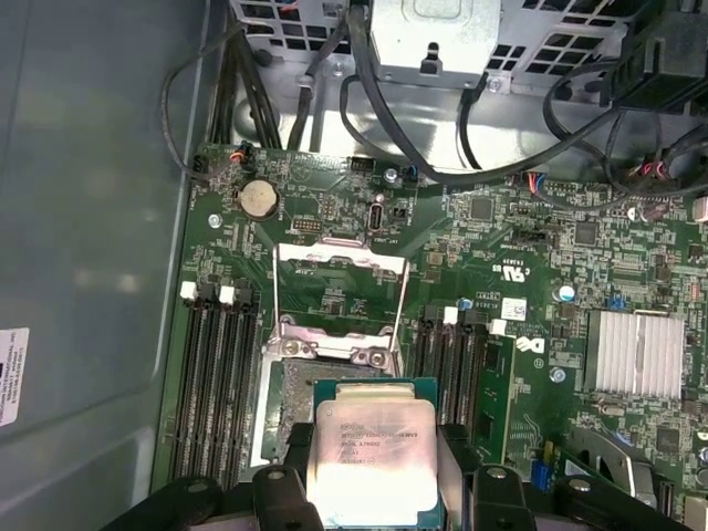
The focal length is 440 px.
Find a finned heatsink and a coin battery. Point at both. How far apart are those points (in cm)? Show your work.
Finned heatsink: at (632, 352), depth ≈ 22.3 cm
Coin battery: at (257, 199), depth ≈ 23.8 cm
Offset in the image plane ≈ 21.1 cm
Depth offset = 23.8 - 22.3 = 1.5 cm
Total distance = √(offset in the image plane² + depth offset²) = √(21.1² + 1.5²) = 21.2 cm
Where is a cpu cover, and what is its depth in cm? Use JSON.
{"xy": [341, 250], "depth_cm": 24.0}
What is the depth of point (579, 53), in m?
0.229
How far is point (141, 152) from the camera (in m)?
0.192
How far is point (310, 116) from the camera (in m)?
0.264
